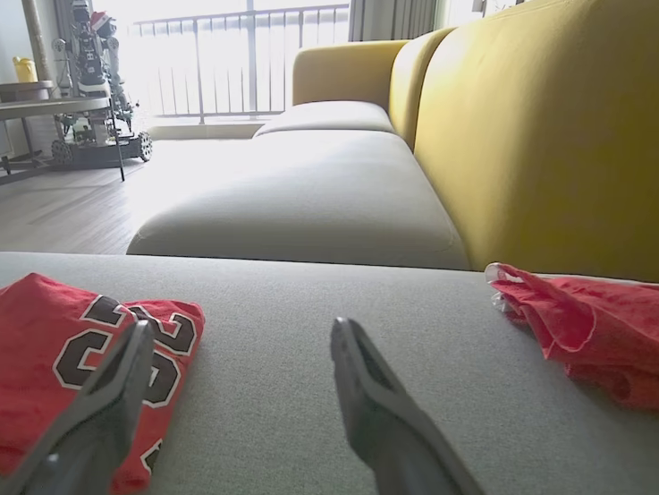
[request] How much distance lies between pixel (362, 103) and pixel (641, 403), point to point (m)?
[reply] about 2.525 m
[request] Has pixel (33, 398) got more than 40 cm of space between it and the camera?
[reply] no
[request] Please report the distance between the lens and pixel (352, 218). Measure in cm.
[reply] about 74.1 cm
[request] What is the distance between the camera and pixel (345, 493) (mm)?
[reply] about 227 mm
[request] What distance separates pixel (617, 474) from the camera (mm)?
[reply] about 255 mm
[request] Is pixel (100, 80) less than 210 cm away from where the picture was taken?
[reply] no
